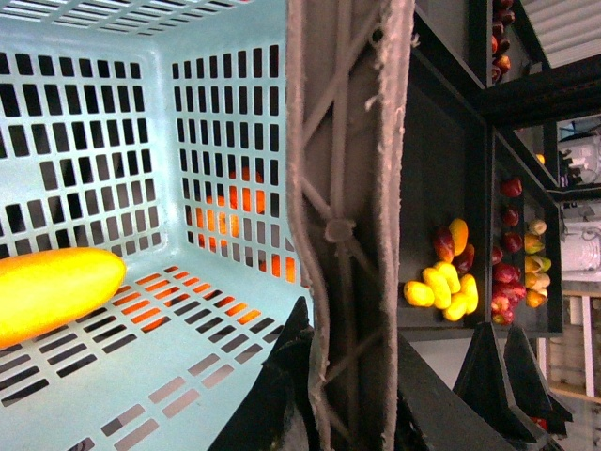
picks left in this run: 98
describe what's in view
A pale blue slotted basket with a yellow item in it fills the left side, with dark bins of red and yellow produce-like items to the right and gripper parts in front.
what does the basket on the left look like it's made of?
It looks like molded plastic.
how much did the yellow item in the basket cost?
I can't tell its price from the photo.
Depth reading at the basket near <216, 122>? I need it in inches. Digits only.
12.0
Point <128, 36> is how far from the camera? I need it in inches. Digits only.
11.3
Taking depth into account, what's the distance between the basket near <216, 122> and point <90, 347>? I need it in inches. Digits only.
7.6
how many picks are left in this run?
There are 98 picks left.
